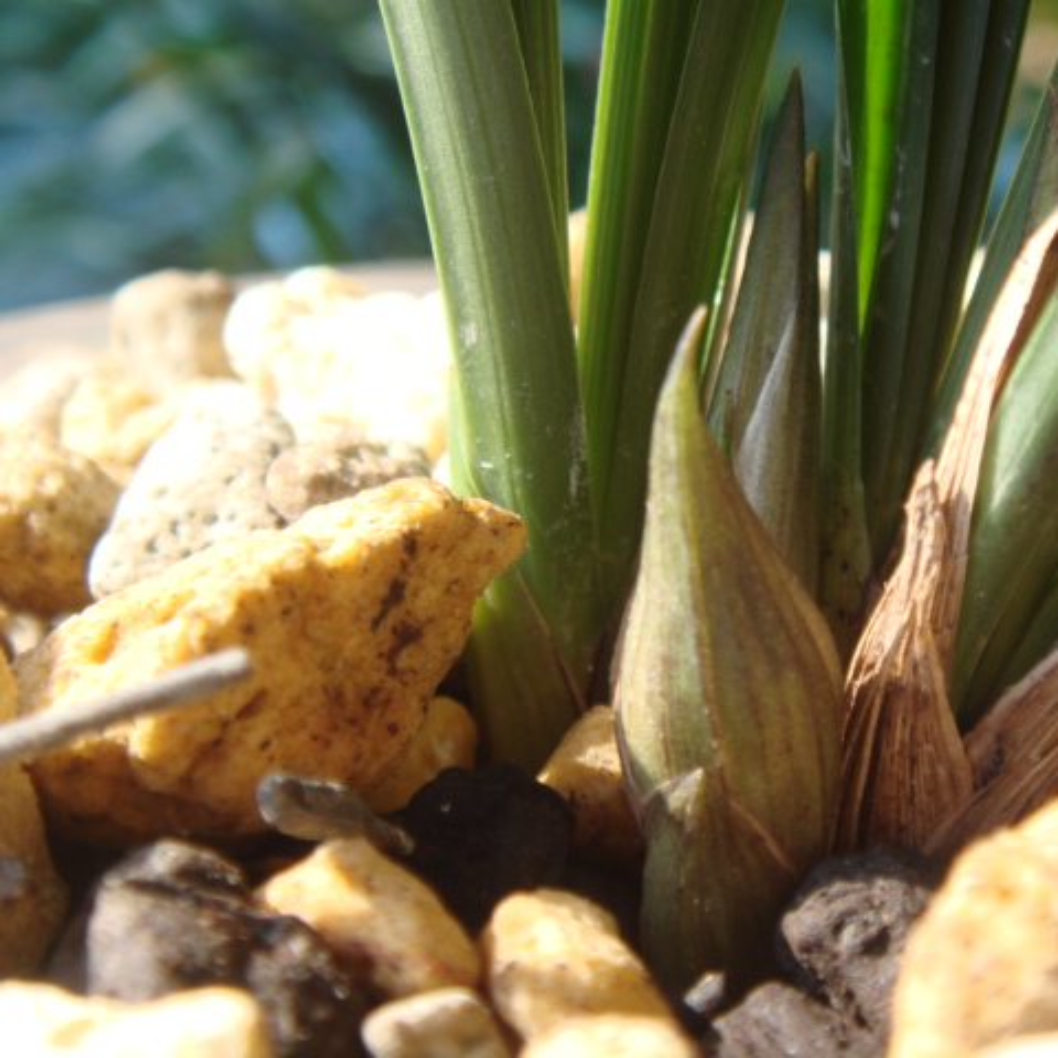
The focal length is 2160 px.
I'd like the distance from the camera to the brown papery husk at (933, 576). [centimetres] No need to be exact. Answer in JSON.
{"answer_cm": 10}
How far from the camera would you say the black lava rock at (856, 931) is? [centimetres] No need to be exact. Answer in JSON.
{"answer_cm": 10}
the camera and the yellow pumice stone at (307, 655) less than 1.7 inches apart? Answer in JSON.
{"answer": false}
